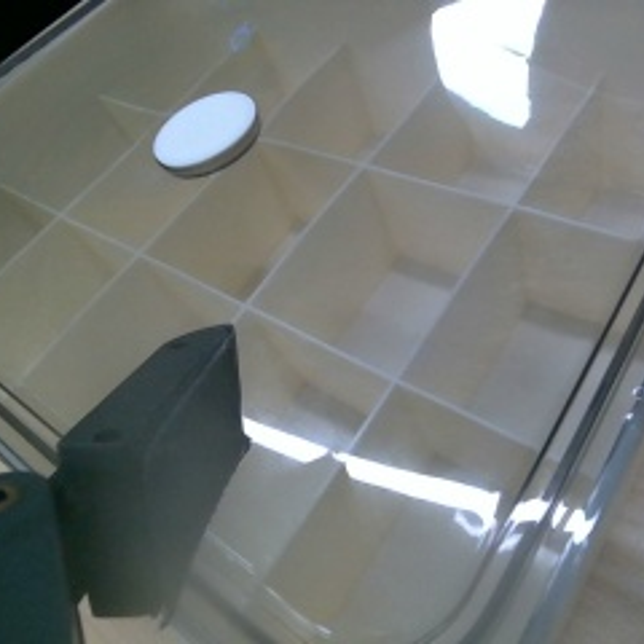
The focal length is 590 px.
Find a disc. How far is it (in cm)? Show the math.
Position in the image: (205, 130)
Opposite edges: (156, 160), (256, 110)
Size in the image = √((256 − 156)² + (160 − 110)²) = 112 px
True size ≈ 3.4 cm
Depth = focal length × true size / size in the image = 590 × 3.4 / 112 = 17.9 cm
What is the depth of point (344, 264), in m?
0.21
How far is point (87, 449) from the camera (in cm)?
6.3
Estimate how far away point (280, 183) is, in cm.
23.6
